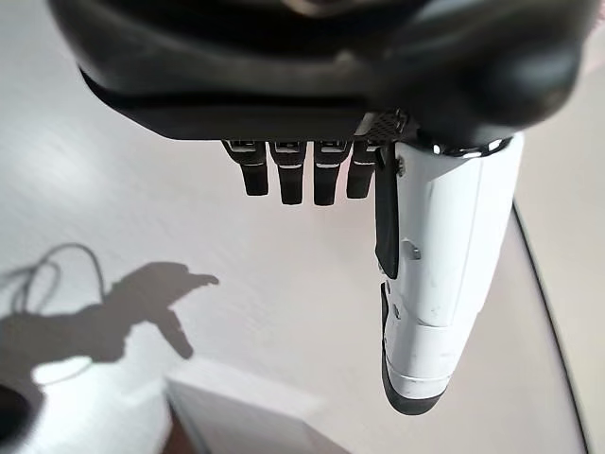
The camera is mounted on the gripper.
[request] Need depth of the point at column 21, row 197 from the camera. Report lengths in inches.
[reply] Approximately 17.8in
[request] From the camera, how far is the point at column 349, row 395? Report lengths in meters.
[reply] Approximately 0.638m
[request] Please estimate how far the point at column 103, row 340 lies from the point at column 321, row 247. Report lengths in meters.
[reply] Approximately 0.464m
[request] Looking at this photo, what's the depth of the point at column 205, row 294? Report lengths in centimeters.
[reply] Approximately 55.9cm
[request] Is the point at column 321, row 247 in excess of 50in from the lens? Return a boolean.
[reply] False
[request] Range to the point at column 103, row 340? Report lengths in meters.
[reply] Approximately 0.450m
